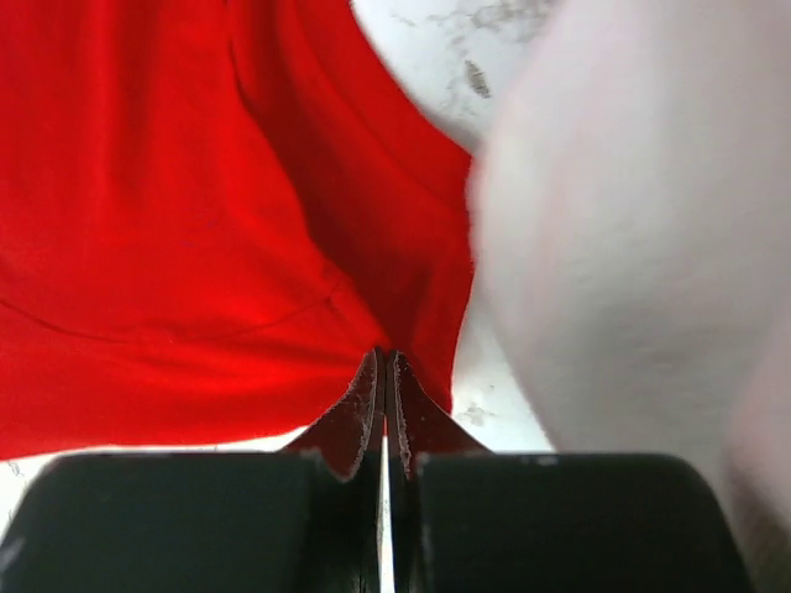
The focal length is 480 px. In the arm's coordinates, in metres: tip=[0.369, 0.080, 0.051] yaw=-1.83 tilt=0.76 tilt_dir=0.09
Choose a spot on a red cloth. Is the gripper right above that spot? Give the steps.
Red cloth: at (231, 204)
Spot straight below the gripper: (415, 338)
Gap right in the picture ≈ -0.074 m
Gap up in the picture ≈ 0.051 m
Picture right, in the arm's axes = (cos(yaw), sin(yaw)) = (cos(-1.83), sin(-1.83)) = (-0.256, -0.967)
Picture up, in the arm's axes = (-sin(yaw), cos(yaw)) = (0.967, -0.256)
Move = gap right × picture right + gap up × picture up = -0.074 × (-0.256, -0.967) + 0.051 × (0.967, -0.256) = (0.068, 0.059) m
Target = tip + move = (0.369, 0.080) + (0.068, 0.059) = (0.437, 0.139) m
Length of the move = √(0.068² + 0.059²) = 0.090 m
Lined up (within 0.02 m)? 0.090 ≥ 0.02, so no
